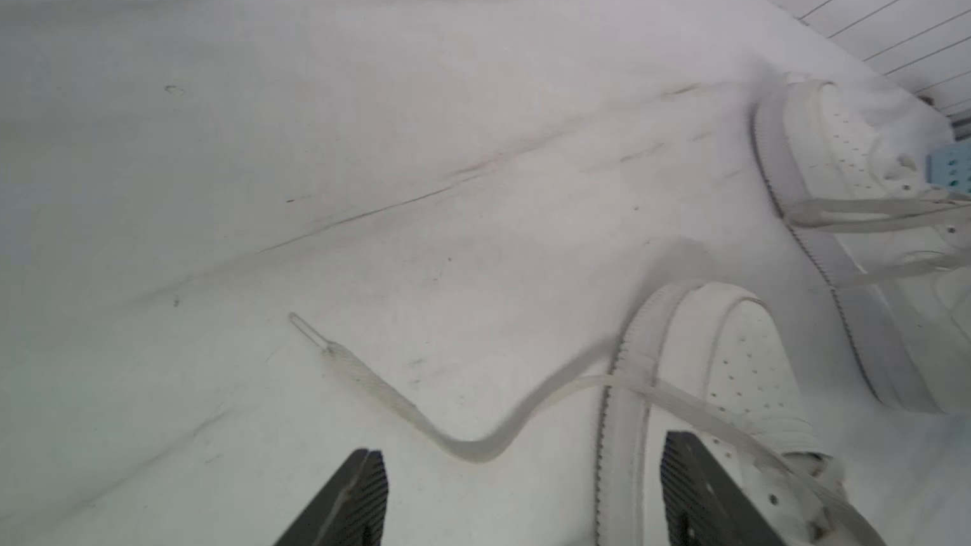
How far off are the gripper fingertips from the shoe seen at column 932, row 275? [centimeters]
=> 34.6 centimetres, roughly.
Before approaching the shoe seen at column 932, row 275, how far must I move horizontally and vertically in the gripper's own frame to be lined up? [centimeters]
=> The gripper should go 28.9 centimetres right and 7.1 centimetres down.
